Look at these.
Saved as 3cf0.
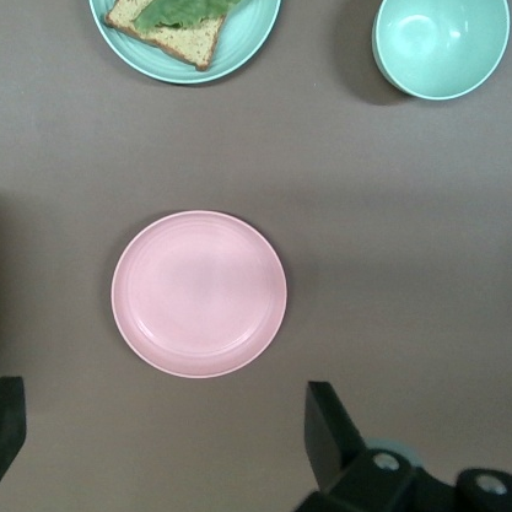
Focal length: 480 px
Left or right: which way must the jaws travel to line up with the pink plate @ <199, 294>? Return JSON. {"answer": "right"}
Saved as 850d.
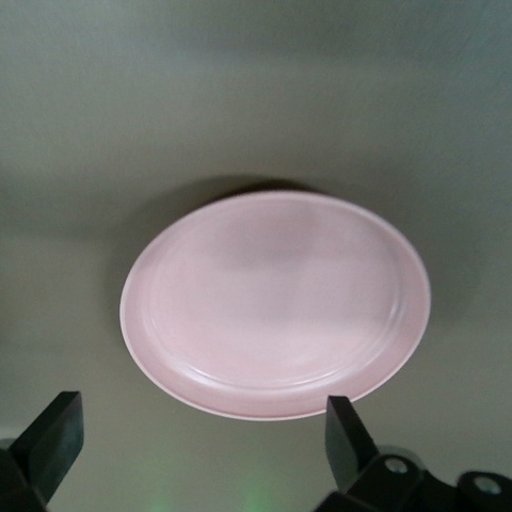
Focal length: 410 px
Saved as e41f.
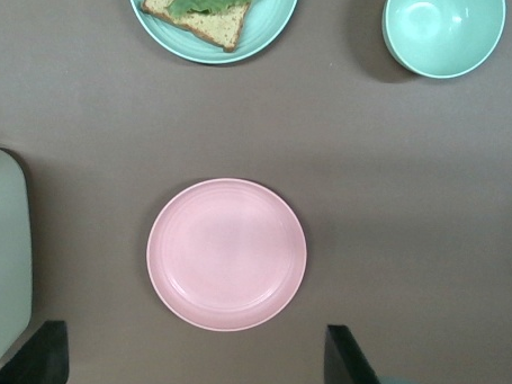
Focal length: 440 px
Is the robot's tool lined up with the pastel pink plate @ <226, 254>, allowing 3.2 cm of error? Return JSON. {"answer": false}
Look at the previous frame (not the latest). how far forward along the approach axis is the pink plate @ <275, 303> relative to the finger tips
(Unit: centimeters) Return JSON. {"answer_cm": 12.4}
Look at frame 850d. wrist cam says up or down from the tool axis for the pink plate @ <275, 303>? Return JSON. {"answer": "up"}
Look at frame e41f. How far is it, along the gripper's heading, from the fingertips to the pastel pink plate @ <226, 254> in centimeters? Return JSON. {"answer_cm": 39.3}
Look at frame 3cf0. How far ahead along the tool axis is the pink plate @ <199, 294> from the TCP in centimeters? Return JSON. {"answer_cm": 39.1}
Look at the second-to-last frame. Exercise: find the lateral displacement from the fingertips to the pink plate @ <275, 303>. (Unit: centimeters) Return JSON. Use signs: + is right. {"right_cm": 4.0}
